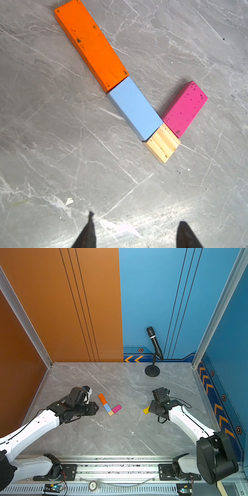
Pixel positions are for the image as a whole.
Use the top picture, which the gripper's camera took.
**What's your best estimate of how long the light blue block at 135,107 is?**
Around 0.061 m

**How long would the magenta block at 184,108 be if I held it up to a ruler?**
Around 0.059 m

**How far off is the magenta block at 184,108 from whoever took this picture?**
Around 0.234 m

**is the magenta block at 184,108 thinner than 0.043 m across**
Yep

**check: width of the light blue block at 135,107 < 0.06 m?**
Yep

